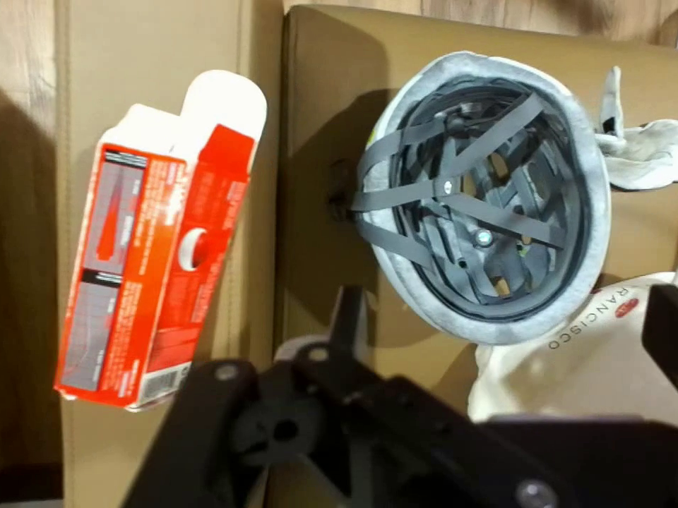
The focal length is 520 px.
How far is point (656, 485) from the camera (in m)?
0.081
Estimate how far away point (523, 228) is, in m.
0.459
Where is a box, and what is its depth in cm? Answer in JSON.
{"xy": [168, 184], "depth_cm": 25.1}
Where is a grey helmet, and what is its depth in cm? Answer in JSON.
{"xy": [497, 245], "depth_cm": 50.8}
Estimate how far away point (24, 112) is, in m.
0.886
